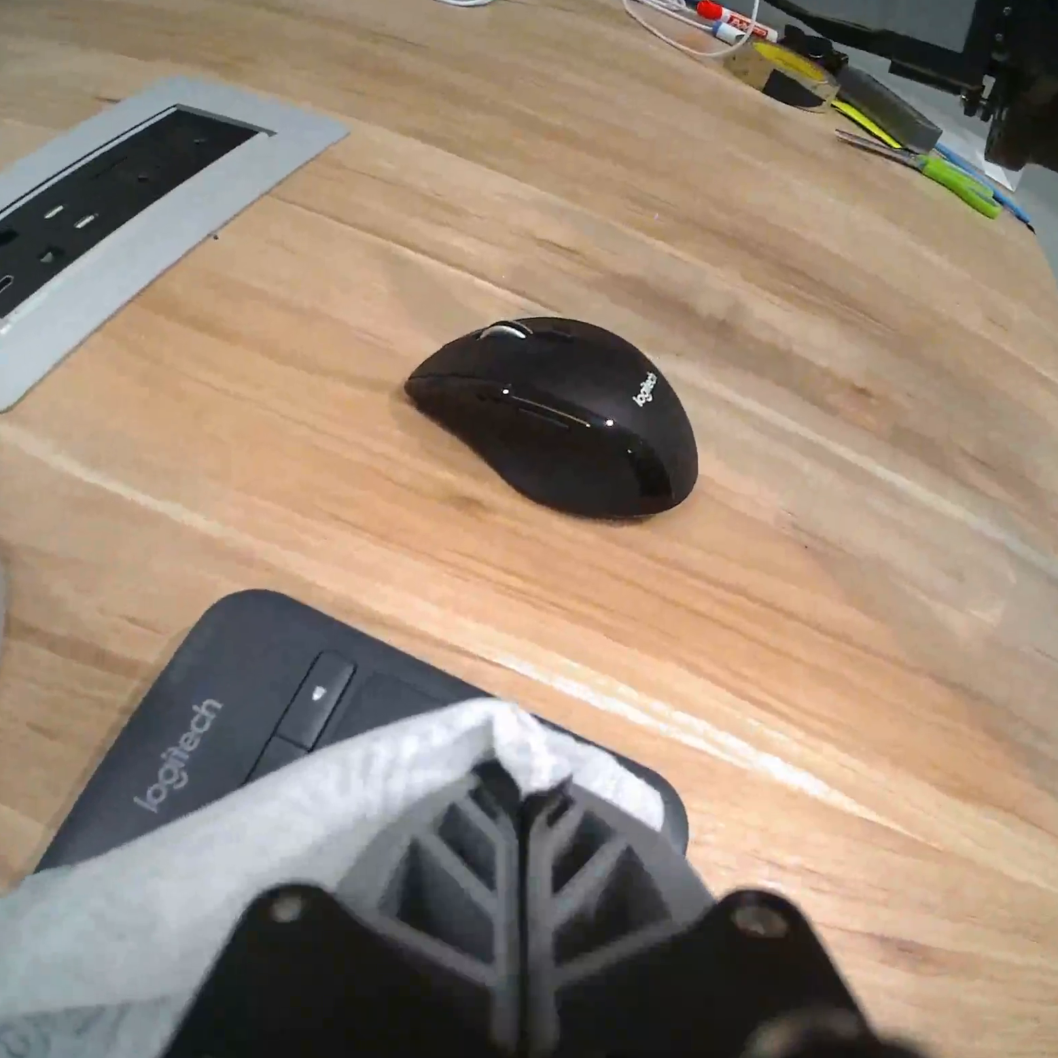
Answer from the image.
* **the black mouse length (mm):** 95
* **the black mouse width, estimated (mm):** 64
* **the white disinfecting wipe at (83, 959) / the dark grey Logitech keyboard at (216, 721) distance (mm):** 56
